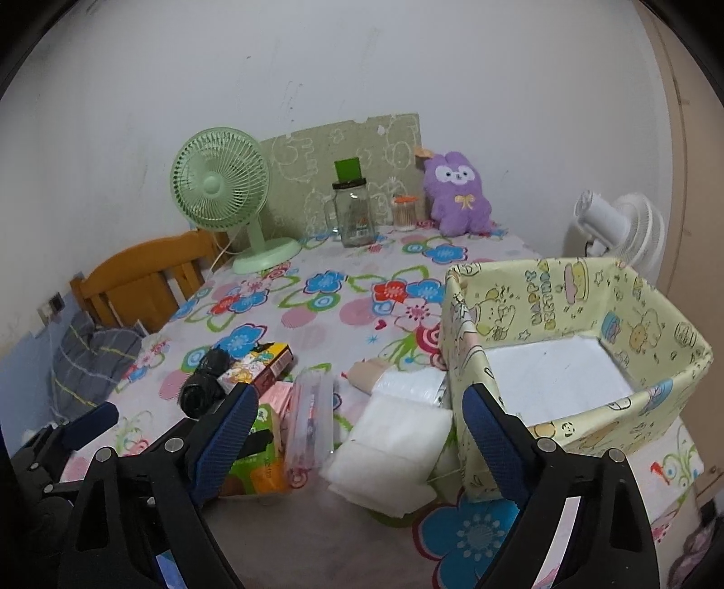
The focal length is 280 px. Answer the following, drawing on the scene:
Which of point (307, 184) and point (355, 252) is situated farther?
point (307, 184)

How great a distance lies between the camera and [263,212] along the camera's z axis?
68.9 cm

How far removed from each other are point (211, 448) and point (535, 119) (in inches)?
34.30

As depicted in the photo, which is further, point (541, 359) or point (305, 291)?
point (305, 291)

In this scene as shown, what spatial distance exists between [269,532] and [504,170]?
824mm

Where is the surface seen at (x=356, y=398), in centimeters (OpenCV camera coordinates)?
(-0.3, 8.1, 24.8)

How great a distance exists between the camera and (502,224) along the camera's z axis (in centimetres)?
67.5

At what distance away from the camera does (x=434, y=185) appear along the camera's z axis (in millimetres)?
555

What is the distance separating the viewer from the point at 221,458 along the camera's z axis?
73 mm

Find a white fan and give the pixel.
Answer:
[620, 227]

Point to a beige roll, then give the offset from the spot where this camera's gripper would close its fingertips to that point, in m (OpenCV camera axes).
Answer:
(369, 376), offset (0.008, 0.023, 0.118)

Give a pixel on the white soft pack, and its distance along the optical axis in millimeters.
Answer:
(394,453), 169 millimeters

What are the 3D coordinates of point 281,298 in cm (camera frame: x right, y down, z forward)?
(-12.7, -2.0, 44.4)

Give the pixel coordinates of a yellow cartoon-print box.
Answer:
(584, 290)

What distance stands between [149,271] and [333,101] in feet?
2.545

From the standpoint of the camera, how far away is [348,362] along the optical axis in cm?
29.2

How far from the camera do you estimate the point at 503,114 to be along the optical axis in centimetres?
51.2

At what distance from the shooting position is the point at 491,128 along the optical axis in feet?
1.771

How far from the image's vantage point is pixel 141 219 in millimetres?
675

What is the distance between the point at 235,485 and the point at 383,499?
10.6 cm

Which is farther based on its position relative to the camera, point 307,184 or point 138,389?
point 307,184

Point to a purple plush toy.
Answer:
[459, 195]

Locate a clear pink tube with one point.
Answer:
[310,422]
